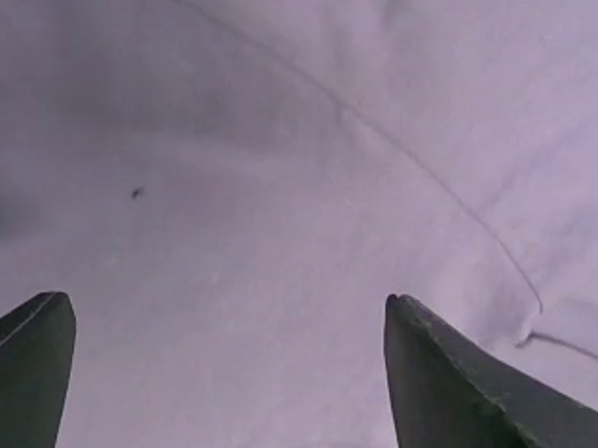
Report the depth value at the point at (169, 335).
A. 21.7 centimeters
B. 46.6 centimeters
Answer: A
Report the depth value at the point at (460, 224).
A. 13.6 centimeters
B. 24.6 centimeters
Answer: B
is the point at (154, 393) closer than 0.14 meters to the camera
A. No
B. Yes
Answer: A
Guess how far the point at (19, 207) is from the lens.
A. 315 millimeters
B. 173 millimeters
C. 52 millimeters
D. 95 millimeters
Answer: B
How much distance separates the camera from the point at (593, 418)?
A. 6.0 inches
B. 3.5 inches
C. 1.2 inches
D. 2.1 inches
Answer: B
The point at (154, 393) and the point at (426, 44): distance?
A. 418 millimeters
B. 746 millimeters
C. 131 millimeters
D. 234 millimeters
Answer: C
